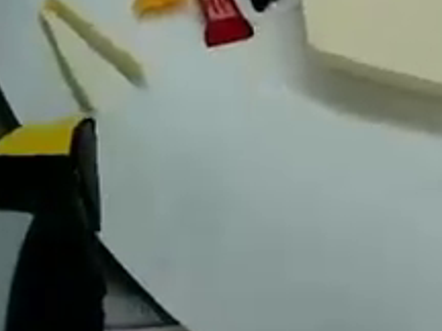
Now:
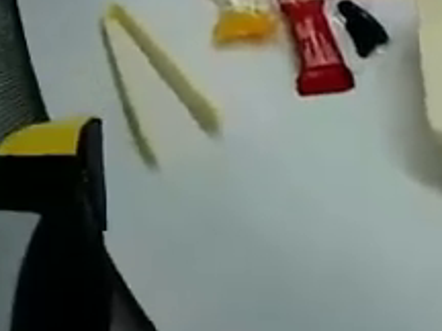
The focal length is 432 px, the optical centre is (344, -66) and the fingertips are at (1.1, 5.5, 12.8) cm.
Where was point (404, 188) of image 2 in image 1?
[303, 109]
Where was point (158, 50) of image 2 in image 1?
[89, 28]
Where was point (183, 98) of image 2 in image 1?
[113, 61]
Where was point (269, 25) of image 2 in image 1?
out of view
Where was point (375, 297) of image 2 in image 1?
[288, 200]
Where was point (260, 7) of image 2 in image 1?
out of view
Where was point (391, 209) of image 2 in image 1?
[294, 126]
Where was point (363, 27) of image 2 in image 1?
out of view
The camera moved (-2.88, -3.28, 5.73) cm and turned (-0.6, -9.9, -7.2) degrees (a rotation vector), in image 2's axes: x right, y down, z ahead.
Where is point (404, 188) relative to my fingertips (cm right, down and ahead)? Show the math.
Same point in image 1: (303, 109)
Lens distortion: too large to triangulate
Estimated depth ≈ 20.8 cm
Right of the camera ≈ 3.3 cm
Down from the camera ≈ 14.1 cm
Offset = (right, down, depth) - fingertips = (3.3, 14.1, 20.8) - (1.1, 5.5, 12.8) = (2.2, 8.6, 8.0) cm
Between the fingers? no
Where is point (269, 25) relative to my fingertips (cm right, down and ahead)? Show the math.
Same point in image 1: out of view, so can't triangulate
Estimated depth ≈ 30.5 cm
Right of the camera ≈ -5.5 cm
Down from the camera ≈ 6.6 cm
Offset = (right, down, depth) - fingertips = (-5.5, 6.6, 30.5) - (1.1, 5.5, 12.8) = (-6.6, 1.1, 17.7) cm
Between the fingers? no
